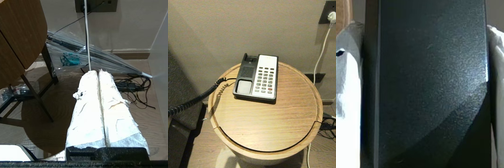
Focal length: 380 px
[INFO] the spot at pixel x=412, y=15–the phone handset @ x=422, y=16 distance: 3 mm.
[INFO] viewer distance to the phone handset @ x=422, y=16: 102 mm.
[INFO] camera range to the spot at pixel x=412, y=15: 101 mm.
[INFO] the spot at pixel x=456, y=24 camera range: 102 mm.
